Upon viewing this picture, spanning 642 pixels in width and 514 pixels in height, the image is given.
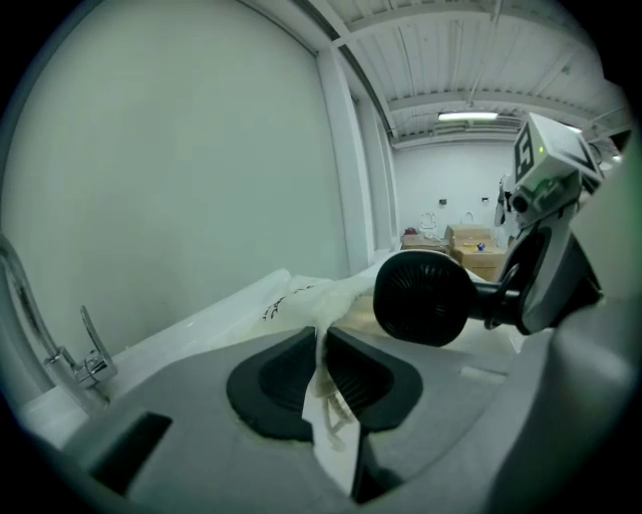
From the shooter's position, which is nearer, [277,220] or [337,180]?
[277,220]

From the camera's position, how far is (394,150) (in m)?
3.084

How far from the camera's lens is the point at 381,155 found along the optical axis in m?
1.706

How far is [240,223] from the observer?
463 mm

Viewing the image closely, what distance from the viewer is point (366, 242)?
1.137m

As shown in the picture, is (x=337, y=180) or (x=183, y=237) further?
(x=337, y=180)

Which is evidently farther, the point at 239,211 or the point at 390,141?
the point at 390,141

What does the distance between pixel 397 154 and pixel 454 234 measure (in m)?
2.721

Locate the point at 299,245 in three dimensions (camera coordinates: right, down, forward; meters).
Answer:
(-0.105, -0.045, 0.718)

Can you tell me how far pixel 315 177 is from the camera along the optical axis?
2.698 ft

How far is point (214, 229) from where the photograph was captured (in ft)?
1.280

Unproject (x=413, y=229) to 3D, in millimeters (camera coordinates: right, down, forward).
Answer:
(2208, -608, 3281)

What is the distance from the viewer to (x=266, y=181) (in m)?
0.543

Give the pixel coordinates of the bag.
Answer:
[300,298]

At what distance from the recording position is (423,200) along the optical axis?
312.3 centimetres

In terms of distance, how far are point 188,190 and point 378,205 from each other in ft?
6.596

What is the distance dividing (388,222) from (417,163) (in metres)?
2.494

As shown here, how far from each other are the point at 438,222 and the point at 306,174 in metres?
3.735
